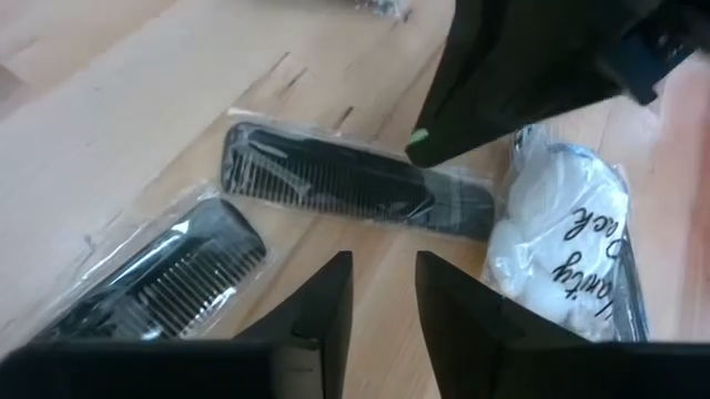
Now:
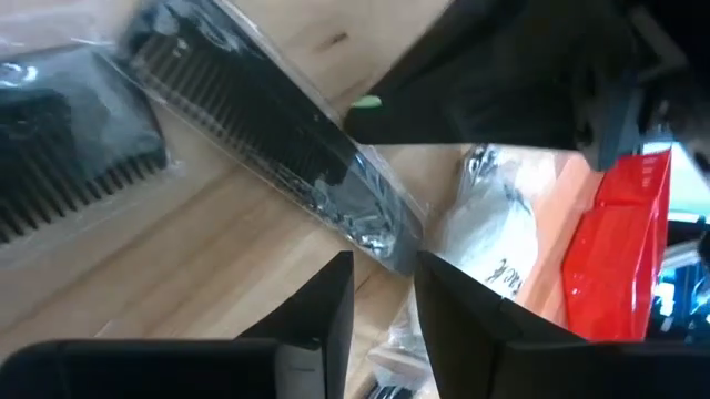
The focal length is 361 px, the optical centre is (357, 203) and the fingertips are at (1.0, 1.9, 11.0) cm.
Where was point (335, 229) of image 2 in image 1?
[410, 228]
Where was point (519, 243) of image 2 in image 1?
[590, 188]
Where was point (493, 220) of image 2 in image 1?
[544, 175]
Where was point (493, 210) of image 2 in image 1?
[541, 166]
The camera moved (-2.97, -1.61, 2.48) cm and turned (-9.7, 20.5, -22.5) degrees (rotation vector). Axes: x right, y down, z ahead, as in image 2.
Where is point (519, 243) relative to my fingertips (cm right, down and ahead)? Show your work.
In image 1: (590, 188)
Lens distortion: small
With the camera's turn undone = (590, 188) rotated by (9.7, -20.5, 22.5) degrees = (440, 189)
Parallax in x = 440 − 519 = -79 px
Pixels from centre = 440 − 357 = 83 px
Depth = (focal length × move right − pixels from centre × move ahead) ÷ parallax = (361 × (-2.97) − 83 × 2.48) ÷ (-79) = (-1072.17 − 205.84) ÷ (-79) = -1278.01 ÷ (-79) = 16.2 cm
Right of the camera = (x − centre x) × depth ÷ focal length = (519 − 357) × 16.2 ÷ 361 = 7.3 cm
Down from the camera = (y − centre y) × depth ÷ focal length = (243 − 203) × 16.2 ÷ 361 = 1.8 cm
From the fingertips = (right, down, depth) − fingertips = (7.3, 1.8, 16.2) − (1.0, 1.9, 11.0) = (6.3, -0.1, 5.2) cm
If I closed now, would that point be between the fingertips? no
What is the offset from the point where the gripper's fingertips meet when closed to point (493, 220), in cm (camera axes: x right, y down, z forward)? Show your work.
In image 1: (544, 175)
Lens distortion: small
With the camera's turn undone = (544, 175) rotated by (9.7, -20.5, 22.5) degrees = (413, 163)
Parallax in x = 413 − 493 = -80 px
Pixels from centre = 413 − 357 = 56 px
Depth = (focal length × move right − pixels from centre × move ahead) ÷ parallax = (361 × (-2.97) − 56 × 2.48) ÷ (-80) = (-1072.17 − 138.88) ÷ (-80) = -1211.05 ÷ (-80) = 15.1 cm
Right of the camera = (x − centre x) × depth ÷ focal length = (493 − 357) × 15.1 ÷ 361 = 5.7 cm
Down from the camera = (y − centre y) × depth ÷ focal length = (220 − 203) × 15.1 ÷ 361 = 0.7 cm
From the fingertips = (right, down, depth) − fingertips = (5.7, 0.7, 15.1) − (1.0, 1.9, 11.0) = (4.7, -1.2, 4.1) cm
If I closed now, would that point be between the fingertips? no
